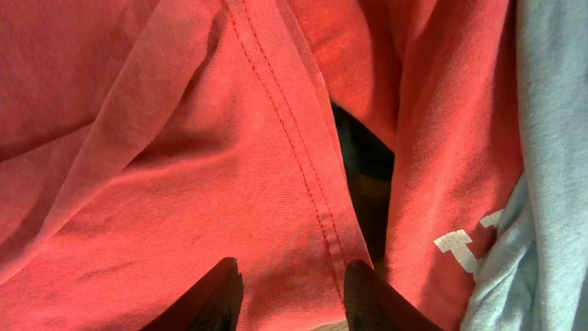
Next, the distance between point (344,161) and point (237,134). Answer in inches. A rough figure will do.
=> It's about 2 inches.
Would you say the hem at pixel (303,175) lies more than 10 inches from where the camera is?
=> No.
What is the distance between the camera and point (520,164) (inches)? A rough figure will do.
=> Roughly 4 inches from the viewpoint.
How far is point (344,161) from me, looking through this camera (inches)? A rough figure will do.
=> It's roughly 6 inches from the lens.
